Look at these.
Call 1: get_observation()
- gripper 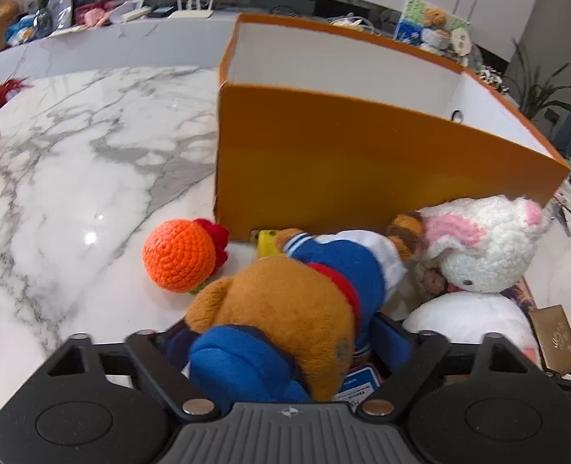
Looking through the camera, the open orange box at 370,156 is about 15.5 cm away.
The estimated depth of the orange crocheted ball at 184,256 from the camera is 14.8 cm.
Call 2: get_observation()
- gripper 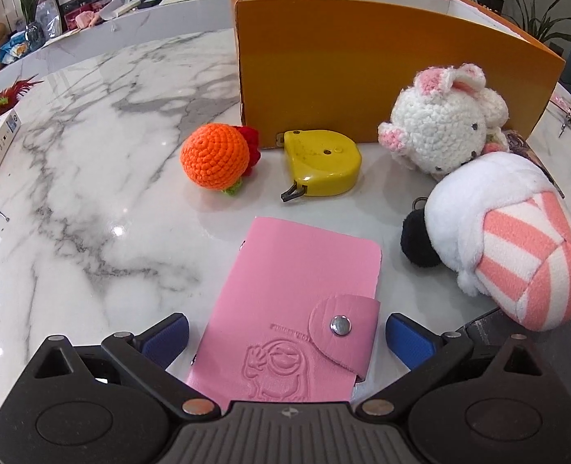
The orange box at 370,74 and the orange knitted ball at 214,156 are 10.9 cm apart.
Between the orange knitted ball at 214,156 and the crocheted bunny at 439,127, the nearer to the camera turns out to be the crocheted bunny.
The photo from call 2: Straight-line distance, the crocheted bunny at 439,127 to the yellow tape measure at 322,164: 7.4 cm.
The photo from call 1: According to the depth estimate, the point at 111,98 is 31.8 cm from the camera.
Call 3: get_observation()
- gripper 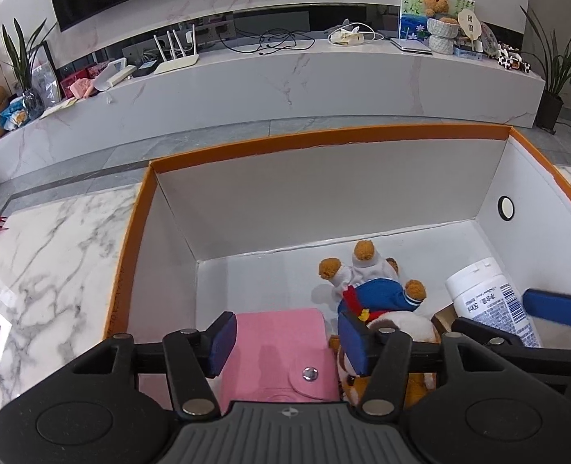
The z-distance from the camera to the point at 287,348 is 18.4 cm.
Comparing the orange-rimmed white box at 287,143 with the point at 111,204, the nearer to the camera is the orange-rimmed white box at 287,143.
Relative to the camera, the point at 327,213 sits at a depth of 23.3 cm.
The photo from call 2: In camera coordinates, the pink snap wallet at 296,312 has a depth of 13.0 cm.
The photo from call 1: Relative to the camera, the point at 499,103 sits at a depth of 24.9 cm.
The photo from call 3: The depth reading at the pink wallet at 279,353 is 18.2 cm.
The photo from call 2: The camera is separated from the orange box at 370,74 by 17.0 cm.
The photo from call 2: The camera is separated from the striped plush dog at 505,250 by 9.5 cm.
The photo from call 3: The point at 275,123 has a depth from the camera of 119.6 cm.
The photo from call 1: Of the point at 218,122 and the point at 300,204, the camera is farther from the point at 300,204.
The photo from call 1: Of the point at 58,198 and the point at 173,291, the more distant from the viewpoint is the point at 58,198.
